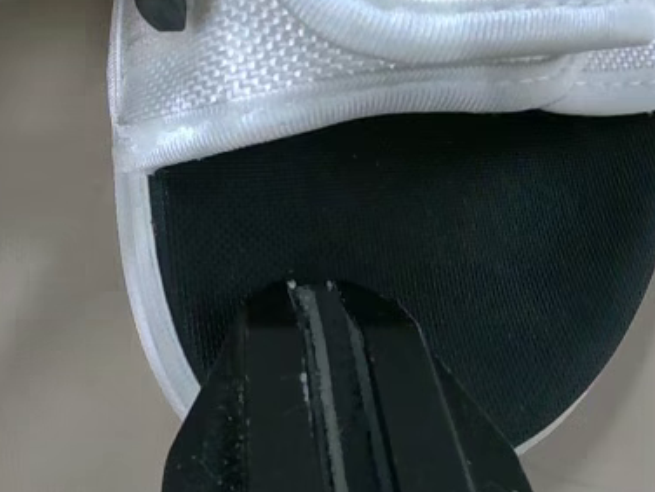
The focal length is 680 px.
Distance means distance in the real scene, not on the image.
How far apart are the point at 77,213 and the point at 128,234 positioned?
22mm

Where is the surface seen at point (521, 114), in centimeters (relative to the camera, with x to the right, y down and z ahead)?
(3.2, -2.2, 11.7)

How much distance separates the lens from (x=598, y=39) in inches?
4.09

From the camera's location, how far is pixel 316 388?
0.218 feet

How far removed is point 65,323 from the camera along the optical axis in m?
0.11

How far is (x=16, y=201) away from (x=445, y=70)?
0.07 m

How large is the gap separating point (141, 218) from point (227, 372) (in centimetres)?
3.2

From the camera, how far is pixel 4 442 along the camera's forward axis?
10.0cm

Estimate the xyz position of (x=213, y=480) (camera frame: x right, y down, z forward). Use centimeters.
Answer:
(-1.0, 2.1, 6.0)

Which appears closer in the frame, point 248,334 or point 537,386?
point 248,334

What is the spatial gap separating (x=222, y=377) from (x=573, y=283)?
0.224 ft

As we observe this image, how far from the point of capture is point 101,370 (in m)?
0.11

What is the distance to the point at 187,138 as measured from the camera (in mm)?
90

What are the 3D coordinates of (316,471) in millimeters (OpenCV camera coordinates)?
(-1, 19, 58)

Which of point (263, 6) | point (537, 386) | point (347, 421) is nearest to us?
point (347, 421)

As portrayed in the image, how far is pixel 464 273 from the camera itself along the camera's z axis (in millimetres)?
109

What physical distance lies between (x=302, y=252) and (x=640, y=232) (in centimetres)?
6.2

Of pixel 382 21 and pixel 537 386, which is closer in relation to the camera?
pixel 382 21

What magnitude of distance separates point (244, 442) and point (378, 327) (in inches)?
0.90

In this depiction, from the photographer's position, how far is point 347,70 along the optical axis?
91mm

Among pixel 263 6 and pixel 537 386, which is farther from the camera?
pixel 537 386

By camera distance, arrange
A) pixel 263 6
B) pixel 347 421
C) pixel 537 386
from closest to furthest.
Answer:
1. pixel 347 421
2. pixel 263 6
3. pixel 537 386

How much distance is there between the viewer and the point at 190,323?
93 millimetres
